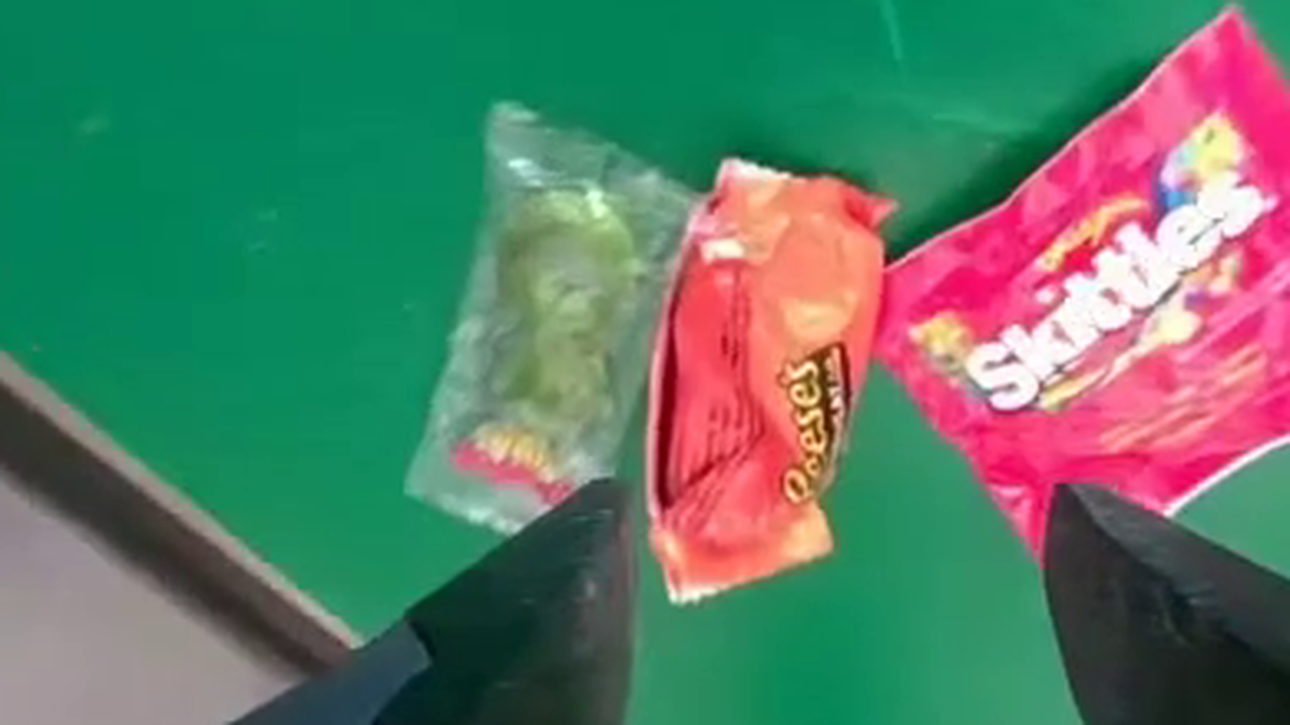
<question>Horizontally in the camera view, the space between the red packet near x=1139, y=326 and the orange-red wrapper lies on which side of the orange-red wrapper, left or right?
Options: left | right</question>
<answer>right</answer>
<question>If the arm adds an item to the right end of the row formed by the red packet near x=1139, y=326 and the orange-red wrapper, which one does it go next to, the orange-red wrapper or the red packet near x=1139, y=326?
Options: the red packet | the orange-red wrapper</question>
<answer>the red packet</answer>
